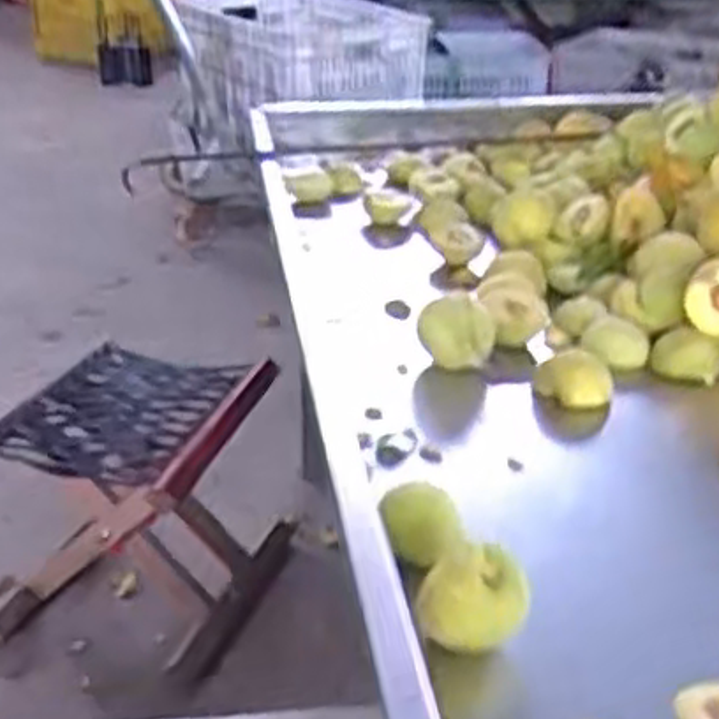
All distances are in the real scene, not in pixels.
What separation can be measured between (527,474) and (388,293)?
330mm

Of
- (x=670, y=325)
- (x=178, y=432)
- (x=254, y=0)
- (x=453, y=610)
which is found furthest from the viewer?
(x=254, y=0)

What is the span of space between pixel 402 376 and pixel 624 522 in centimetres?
21.7

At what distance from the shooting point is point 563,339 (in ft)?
3.030

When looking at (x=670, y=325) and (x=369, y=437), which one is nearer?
(x=369, y=437)

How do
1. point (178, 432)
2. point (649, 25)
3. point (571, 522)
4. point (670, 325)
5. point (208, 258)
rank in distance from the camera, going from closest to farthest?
point (571, 522) → point (670, 325) → point (178, 432) → point (208, 258) → point (649, 25)

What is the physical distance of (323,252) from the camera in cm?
111.0

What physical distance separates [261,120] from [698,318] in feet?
2.390

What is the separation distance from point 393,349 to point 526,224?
0.787ft

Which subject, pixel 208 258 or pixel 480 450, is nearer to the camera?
pixel 480 450

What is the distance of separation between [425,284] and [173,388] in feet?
1.000

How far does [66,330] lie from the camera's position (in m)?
1.844

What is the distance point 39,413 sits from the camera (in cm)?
111.8

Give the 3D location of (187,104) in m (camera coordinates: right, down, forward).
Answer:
(-0.357, -0.526, 2.352)

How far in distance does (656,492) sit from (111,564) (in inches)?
26.74

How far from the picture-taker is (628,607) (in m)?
0.678

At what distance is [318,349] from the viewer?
0.893 meters

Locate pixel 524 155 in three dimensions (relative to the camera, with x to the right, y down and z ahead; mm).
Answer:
(187, -230, 1287)

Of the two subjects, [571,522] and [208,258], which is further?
[208,258]

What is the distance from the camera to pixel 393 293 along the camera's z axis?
1025mm

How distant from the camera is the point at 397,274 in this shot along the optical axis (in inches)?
41.46

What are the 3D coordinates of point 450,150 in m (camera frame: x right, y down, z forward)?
(0.107, -0.245, 1.336)

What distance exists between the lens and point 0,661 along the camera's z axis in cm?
110.6
